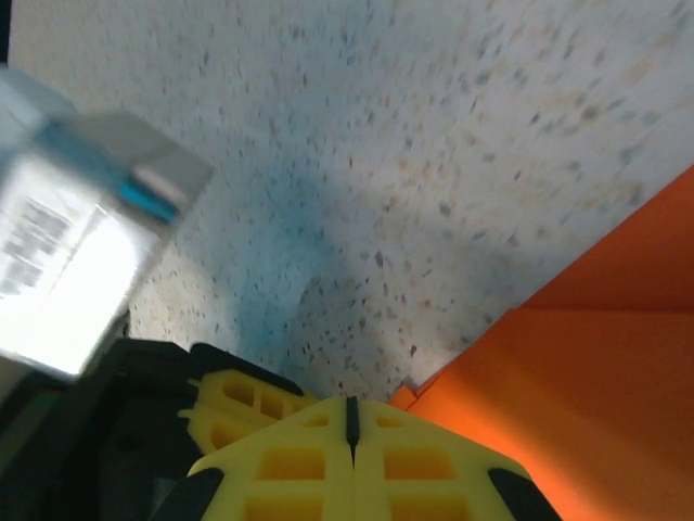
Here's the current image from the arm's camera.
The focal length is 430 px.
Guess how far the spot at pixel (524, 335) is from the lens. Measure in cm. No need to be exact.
Looks like 10cm.

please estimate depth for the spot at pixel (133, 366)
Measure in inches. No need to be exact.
Looks like 5in.

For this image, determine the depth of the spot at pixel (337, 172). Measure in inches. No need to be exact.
Around 6in.

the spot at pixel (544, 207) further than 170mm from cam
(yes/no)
No.

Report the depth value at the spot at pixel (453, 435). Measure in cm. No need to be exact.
Close to 7cm.

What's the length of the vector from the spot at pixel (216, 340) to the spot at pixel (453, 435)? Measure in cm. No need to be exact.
~15cm

